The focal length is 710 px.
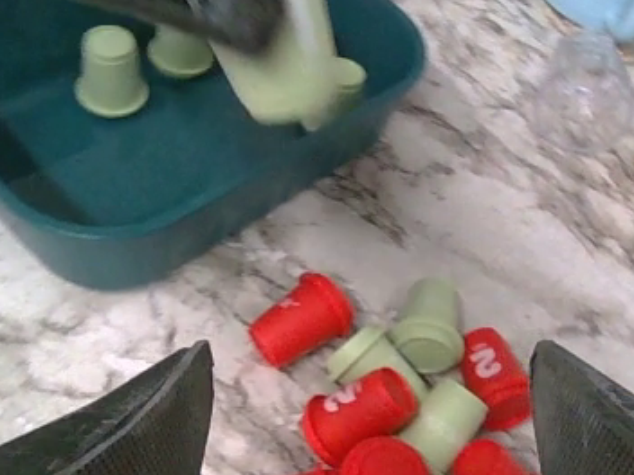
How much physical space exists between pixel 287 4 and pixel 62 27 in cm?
28.5

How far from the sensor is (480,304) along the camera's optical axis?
38.0cm

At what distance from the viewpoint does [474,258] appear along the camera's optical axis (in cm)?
39.9

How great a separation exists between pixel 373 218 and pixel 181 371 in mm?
285

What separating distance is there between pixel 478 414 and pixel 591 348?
4.43 inches

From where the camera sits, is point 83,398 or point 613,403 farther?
point 83,398

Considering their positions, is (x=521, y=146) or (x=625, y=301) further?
(x=521, y=146)

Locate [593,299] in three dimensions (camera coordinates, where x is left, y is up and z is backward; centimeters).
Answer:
(-16.0, -3.6, -39.6)

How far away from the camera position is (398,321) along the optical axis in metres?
0.334

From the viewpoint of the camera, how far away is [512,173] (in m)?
0.445

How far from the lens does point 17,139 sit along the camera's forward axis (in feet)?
1.277

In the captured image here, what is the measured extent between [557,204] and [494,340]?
13.8 centimetres

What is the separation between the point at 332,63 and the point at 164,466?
10.1cm

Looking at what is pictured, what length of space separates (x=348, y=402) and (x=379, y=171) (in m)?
0.173

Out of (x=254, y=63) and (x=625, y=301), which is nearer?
(x=254, y=63)

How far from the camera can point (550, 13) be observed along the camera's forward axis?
0.555 m

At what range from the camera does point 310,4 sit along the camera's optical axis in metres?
0.160

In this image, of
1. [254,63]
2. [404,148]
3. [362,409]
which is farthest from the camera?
[404,148]

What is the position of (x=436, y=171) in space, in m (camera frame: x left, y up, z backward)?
(-0.074, 0.040, -0.434)

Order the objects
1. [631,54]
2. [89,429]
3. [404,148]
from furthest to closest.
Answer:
[631,54]
[404,148]
[89,429]

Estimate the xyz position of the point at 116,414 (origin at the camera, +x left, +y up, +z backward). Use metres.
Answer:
(0.029, -0.026, -0.104)

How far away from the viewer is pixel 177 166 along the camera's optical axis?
397 mm

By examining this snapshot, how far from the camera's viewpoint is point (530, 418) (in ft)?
1.132
